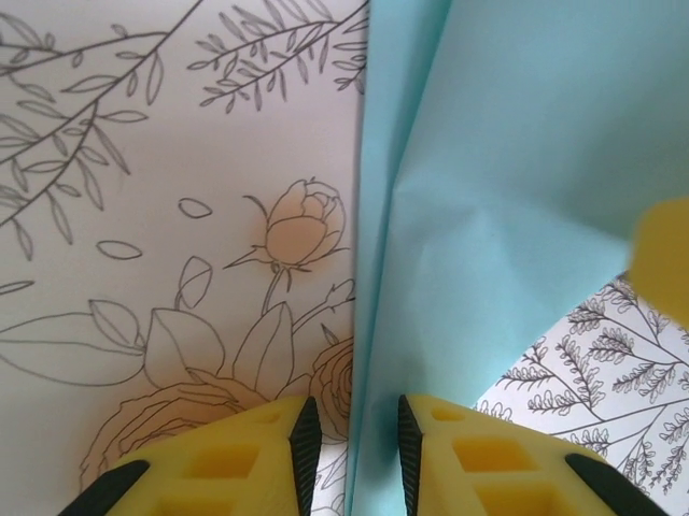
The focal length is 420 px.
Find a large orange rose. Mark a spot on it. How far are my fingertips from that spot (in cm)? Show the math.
Where the fingertips would meet: at (356, 411), depth ≈ 9.4 cm
Large orange rose: at (331, 382), depth ≈ 9.5 cm
Ahead = object depth − fingertip depth = 9.5 − 9.4 = 0.1 cm
Right of the fingertips ≈ -0.6 cm
Down from the fingertips ≈ -0.6 cm
Straight-line distance = √(ahead² + right² + down²) = √(0.1² + (-0.6)² + (-0.6)²) = 0.9 cm
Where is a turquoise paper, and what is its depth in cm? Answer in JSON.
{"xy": [551, 129], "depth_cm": 8.9}
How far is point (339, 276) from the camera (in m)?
0.093
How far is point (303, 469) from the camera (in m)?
0.082
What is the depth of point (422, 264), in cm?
9.0
